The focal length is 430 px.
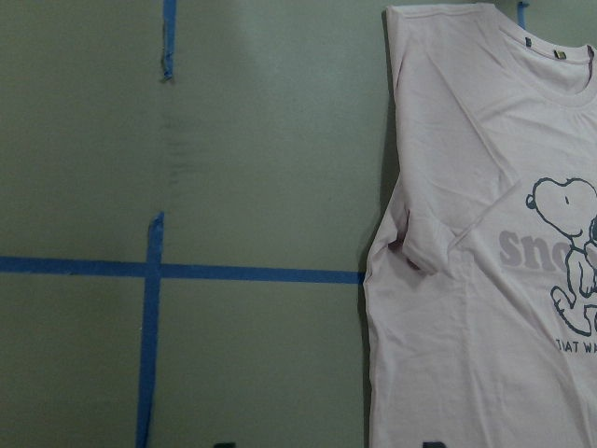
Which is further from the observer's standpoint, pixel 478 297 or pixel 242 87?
pixel 478 297

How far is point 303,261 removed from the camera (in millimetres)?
333

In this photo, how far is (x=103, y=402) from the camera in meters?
0.262

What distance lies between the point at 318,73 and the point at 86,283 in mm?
255

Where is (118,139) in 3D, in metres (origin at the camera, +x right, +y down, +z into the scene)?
(-0.128, -0.061, 0.306)

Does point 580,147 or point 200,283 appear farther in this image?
point 580,147

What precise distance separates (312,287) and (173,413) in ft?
0.420

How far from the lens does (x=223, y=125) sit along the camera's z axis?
339 mm

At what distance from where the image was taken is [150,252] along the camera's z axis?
0.967 feet

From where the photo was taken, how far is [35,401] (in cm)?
25.0

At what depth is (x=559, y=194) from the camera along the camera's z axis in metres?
0.458

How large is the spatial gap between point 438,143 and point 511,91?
0.135 m

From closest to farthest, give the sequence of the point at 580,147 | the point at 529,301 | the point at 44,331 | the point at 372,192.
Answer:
the point at 44,331, the point at 372,192, the point at 529,301, the point at 580,147

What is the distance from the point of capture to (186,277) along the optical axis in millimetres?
299

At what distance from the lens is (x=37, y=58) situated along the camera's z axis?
0.301 m

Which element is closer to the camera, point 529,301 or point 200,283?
point 200,283

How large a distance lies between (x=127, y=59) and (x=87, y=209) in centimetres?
12.0

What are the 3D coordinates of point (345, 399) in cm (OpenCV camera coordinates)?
(3.4, 12.7, 31.7)

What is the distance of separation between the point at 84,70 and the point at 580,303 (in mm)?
486

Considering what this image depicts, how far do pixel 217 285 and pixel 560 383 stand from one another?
32.1cm

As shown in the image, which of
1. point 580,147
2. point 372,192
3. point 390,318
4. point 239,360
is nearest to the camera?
point 239,360

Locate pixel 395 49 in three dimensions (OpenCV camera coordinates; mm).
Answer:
(94, -174, 427)

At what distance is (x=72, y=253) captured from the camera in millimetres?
277
